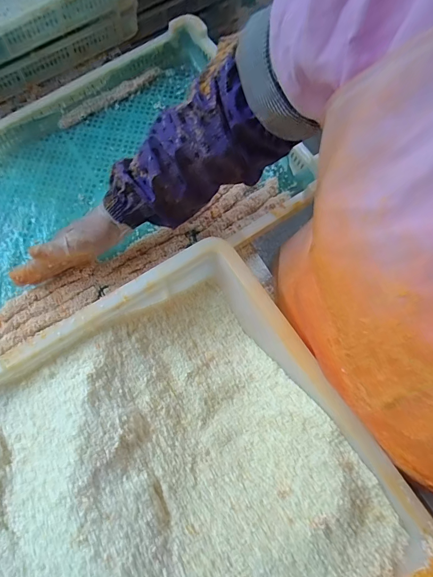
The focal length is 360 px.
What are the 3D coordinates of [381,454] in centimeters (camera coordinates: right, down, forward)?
(17.1, 17.7, 38.6)

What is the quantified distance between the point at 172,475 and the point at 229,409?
11.0cm

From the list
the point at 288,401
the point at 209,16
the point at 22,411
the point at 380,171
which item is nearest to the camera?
the point at 380,171

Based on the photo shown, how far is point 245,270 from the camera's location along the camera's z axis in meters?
0.43

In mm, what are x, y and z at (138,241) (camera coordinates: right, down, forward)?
(-126, -71, 563)

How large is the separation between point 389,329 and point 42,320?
1.488 feet

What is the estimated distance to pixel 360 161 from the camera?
25.3 cm

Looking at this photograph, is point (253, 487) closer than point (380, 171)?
No

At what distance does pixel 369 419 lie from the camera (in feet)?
1.07

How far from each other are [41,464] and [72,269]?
0.28 metres

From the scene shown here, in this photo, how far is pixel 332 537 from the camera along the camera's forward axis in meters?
0.36

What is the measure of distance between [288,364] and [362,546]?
0.20m

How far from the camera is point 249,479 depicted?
1.339 feet

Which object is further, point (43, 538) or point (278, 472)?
point (278, 472)

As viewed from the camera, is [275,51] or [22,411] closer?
[275,51]

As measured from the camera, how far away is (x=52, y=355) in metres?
0.42

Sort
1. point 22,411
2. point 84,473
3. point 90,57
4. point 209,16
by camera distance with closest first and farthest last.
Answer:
point 84,473
point 22,411
point 90,57
point 209,16

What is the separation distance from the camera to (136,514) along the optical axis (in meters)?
0.34

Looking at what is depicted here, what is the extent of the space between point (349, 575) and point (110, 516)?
9.59 inches

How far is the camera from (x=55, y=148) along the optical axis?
0.63m

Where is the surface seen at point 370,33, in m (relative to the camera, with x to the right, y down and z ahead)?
(0.088, -0.147, 0.236)

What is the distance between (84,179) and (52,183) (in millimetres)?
56

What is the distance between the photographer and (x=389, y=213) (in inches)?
9.53
